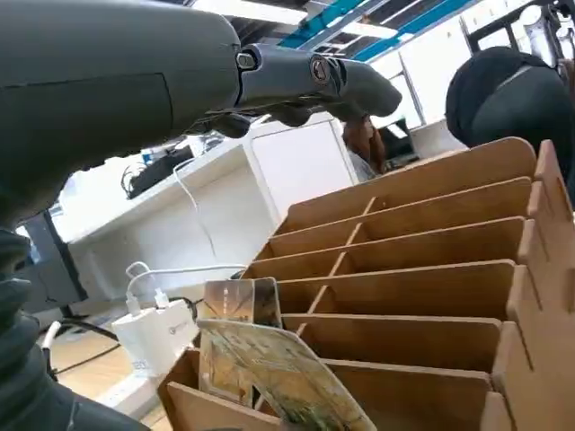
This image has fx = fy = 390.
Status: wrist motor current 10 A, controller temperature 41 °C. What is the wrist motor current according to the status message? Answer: The wrist motor current is 10 A.
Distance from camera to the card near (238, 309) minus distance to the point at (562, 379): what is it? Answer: 73 millimetres.
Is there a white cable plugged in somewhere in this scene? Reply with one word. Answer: Yes
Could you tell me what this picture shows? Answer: A dark robotic hand reaches over a tiered brown wooden rack with a couple of printed cards in its front slots, in a bright indoor workspace.
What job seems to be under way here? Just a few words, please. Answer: Sorting cards into a rack
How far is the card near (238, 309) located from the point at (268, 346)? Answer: 102 millimetres.
